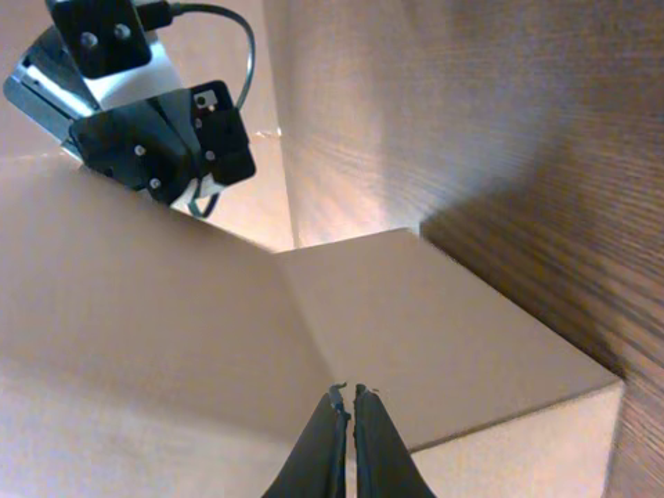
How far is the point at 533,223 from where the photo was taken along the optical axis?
0.198 metres

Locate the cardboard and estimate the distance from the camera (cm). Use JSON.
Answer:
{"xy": [440, 318], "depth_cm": 20.6}

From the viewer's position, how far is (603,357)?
0.552ft

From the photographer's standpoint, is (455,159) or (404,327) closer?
(404,327)

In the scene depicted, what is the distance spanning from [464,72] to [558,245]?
0.108 meters

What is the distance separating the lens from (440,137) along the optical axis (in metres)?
0.272

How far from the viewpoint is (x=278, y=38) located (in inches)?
32.21

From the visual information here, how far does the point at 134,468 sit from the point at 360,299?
0.123m

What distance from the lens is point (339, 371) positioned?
0.553 feet

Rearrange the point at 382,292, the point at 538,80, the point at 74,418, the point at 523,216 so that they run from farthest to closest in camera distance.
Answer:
the point at 382,292 > the point at 523,216 > the point at 538,80 > the point at 74,418

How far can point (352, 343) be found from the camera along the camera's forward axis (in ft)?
0.612

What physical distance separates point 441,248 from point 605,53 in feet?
0.540

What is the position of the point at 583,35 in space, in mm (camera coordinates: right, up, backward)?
(89, 76, -153)

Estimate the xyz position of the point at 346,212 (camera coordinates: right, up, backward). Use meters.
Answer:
(0.018, 0.044, -0.533)

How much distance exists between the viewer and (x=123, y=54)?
0.881 ft

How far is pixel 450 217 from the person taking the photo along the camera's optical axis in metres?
0.276

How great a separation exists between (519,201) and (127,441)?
0.181 meters

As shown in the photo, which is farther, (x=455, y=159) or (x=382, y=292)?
(x=455, y=159)
